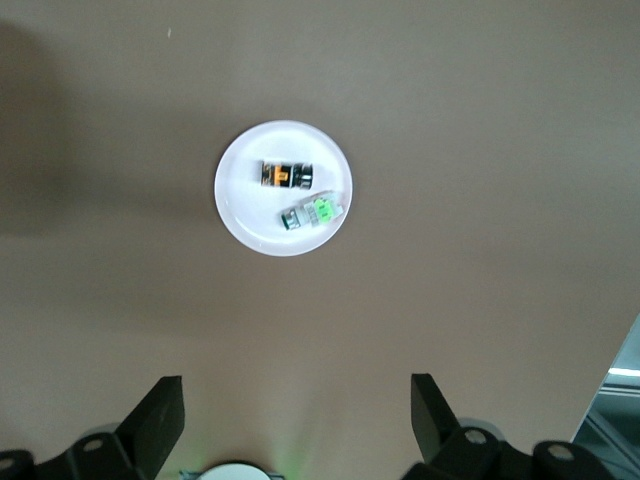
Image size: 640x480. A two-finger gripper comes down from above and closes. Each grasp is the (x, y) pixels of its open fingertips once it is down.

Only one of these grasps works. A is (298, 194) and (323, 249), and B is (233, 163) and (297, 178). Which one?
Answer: A

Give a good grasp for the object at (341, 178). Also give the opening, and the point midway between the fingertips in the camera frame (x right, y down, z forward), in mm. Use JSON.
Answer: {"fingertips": [[295, 196], [314, 252]], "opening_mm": 89, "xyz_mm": [-24, -23, 548]}

